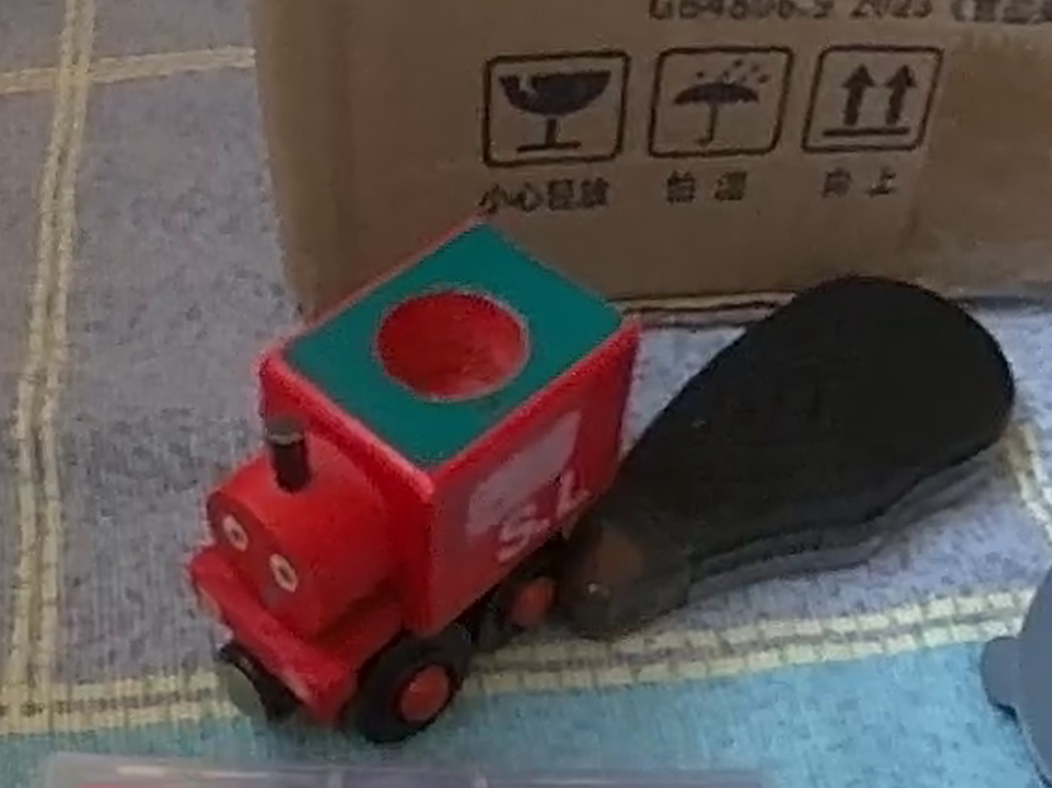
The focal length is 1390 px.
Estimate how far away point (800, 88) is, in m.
0.18
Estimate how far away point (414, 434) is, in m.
0.15
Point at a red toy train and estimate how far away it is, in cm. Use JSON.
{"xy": [438, 431], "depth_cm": 14.6}
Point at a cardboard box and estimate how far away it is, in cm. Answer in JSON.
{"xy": [728, 69], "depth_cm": 18.2}
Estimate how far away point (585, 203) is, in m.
0.20
